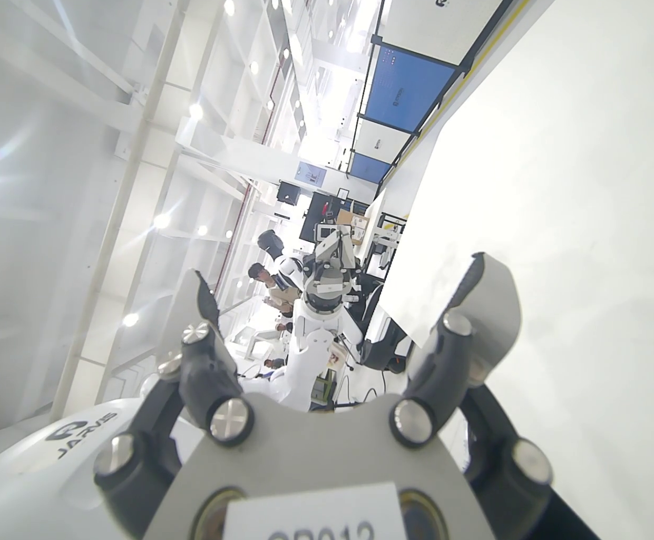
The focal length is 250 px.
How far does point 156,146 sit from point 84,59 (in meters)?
1.285

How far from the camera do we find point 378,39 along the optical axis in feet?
7.883

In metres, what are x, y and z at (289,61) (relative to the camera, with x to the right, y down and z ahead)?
(-0.963, -5.565, 5.945)

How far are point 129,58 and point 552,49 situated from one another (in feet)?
17.907

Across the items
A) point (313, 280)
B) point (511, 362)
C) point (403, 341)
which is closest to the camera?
point (511, 362)

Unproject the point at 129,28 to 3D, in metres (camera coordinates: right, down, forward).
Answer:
(-2.923, -3.599, 3.307)

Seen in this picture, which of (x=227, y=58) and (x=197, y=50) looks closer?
(x=197, y=50)

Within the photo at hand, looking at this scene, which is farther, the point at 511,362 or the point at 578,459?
the point at 511,362

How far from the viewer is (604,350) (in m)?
0.166

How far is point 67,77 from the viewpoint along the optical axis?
2865 millimetres

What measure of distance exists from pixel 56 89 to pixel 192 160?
2.241m

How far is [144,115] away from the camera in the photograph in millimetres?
3942

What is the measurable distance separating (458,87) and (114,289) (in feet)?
20.272

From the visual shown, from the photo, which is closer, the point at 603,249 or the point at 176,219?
the point at 603,249

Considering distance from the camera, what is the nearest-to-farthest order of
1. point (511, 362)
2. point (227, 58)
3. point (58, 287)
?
point (511, 362), point (58, 287), point (227, 58)

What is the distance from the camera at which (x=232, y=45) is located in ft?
15.764

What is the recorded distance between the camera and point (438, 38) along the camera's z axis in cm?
222.6

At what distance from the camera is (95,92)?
324.8cm

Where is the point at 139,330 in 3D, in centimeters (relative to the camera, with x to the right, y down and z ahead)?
(-415.0, 132.2, 539.2)

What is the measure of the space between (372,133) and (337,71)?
9.302 feet

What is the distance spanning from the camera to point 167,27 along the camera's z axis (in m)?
3.808

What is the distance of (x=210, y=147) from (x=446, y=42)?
479.4cm

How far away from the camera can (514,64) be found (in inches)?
15.16
